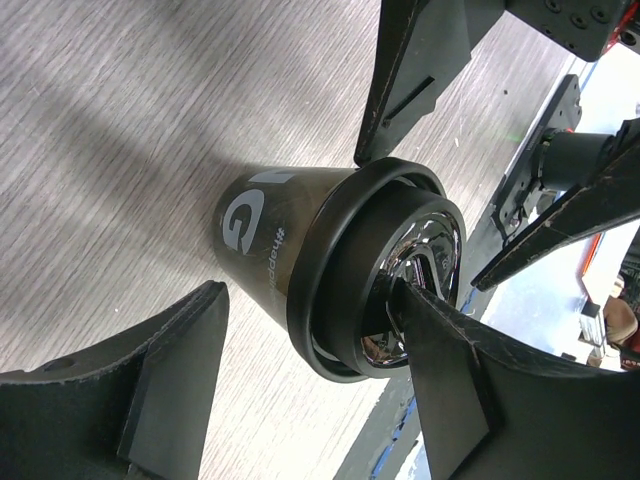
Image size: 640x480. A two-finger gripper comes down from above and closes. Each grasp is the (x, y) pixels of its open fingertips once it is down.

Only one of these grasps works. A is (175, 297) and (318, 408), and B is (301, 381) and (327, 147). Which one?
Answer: B

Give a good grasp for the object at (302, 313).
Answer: [[316, 150], [400, 298]]

